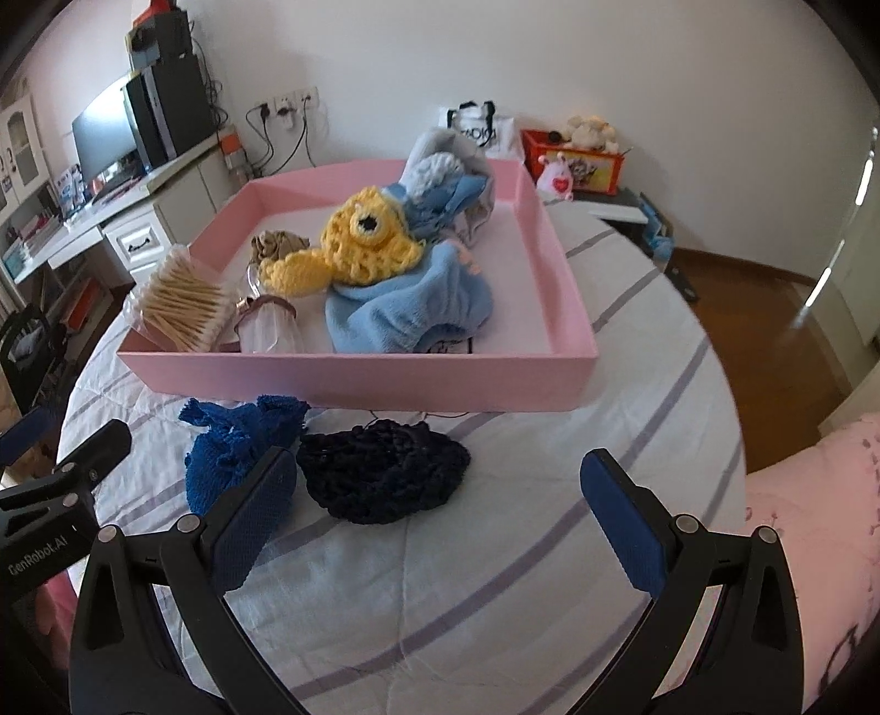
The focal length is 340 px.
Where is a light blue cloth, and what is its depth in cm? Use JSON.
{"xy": [407, 314], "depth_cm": 16.0}
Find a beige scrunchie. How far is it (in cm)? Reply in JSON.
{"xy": [275, 244], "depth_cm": 24.6}
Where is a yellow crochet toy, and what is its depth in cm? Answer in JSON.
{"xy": [357, 241], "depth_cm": 19.1}
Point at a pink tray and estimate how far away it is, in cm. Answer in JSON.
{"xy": [357, 379], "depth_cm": 15.9}
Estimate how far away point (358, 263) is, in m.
0.193
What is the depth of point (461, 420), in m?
0.174
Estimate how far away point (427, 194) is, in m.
0.209
